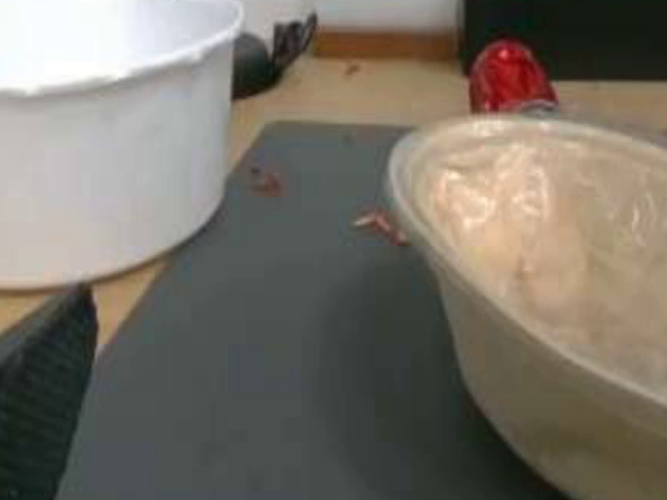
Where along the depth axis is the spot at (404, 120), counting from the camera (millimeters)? 611
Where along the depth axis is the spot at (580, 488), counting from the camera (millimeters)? 252
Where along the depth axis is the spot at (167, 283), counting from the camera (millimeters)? 401
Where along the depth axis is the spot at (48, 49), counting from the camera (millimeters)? 535
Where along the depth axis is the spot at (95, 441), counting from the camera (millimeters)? 300
